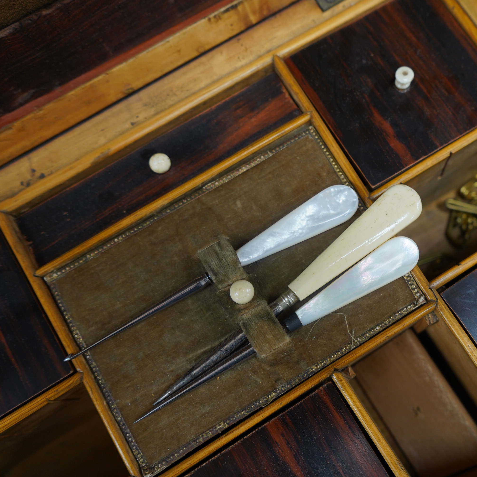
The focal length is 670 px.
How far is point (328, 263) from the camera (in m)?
0.244
